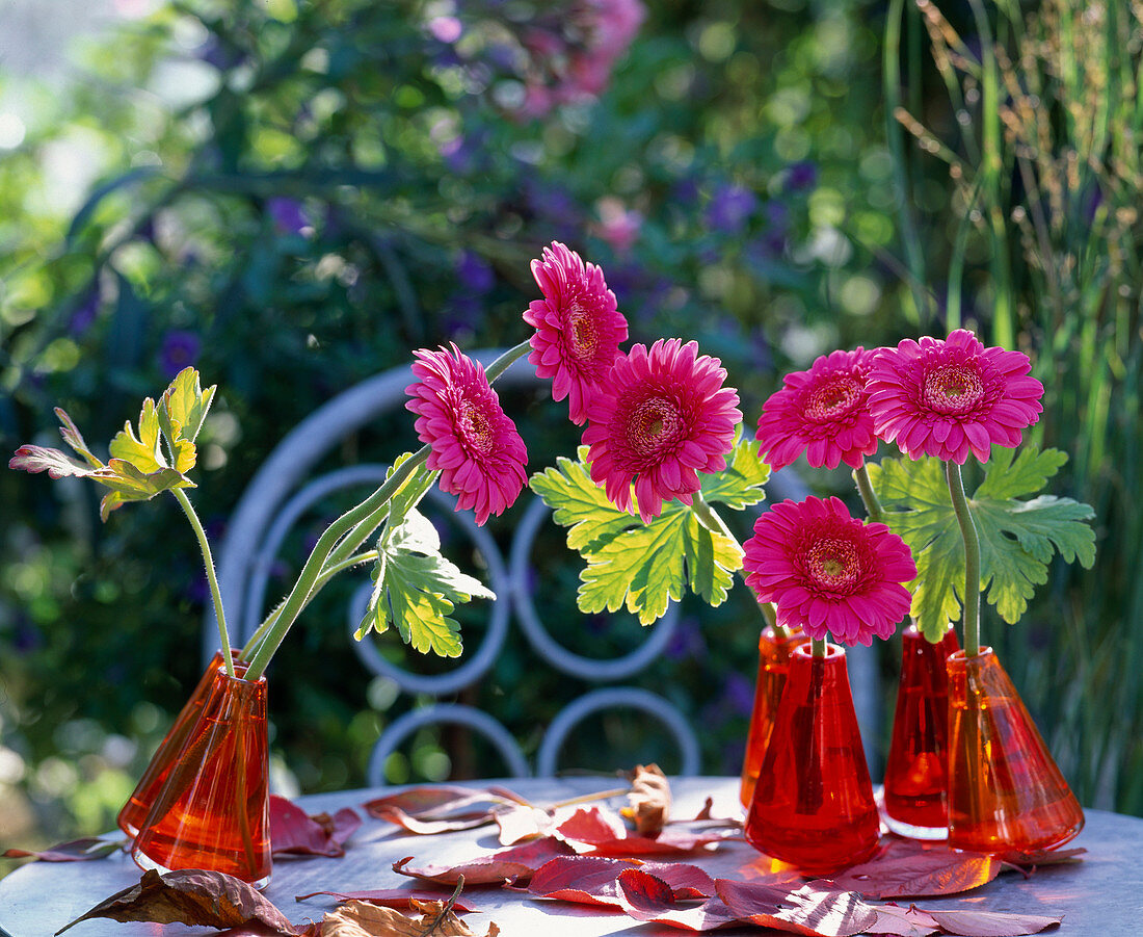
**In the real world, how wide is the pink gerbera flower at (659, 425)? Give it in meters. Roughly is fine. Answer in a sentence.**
The width of the pink gerbera flower at (659, 425) is 0.09 m.

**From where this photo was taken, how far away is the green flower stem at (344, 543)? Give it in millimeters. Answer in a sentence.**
The green flower stem at (344, 543) appears at a camera distance of 863 mm.

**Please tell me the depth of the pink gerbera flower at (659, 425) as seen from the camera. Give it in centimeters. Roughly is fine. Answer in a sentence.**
The range from the camera to the pink gerbera flower at (659, 425) is 82 cm.

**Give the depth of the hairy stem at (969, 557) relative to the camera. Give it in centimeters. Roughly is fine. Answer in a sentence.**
The distance between the lens and the hairy stem at (969, 557) is 87 cm.

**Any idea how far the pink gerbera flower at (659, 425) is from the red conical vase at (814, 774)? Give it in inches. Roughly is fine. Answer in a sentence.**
The 3D distance between the pink gerbera flower at (659, 425) and the red conical vase at (814, 774) comes to 8 in.

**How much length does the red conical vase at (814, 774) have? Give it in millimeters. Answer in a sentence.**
The object referred to as the red conical vase at (814, 774) is roughly 123 mm long.

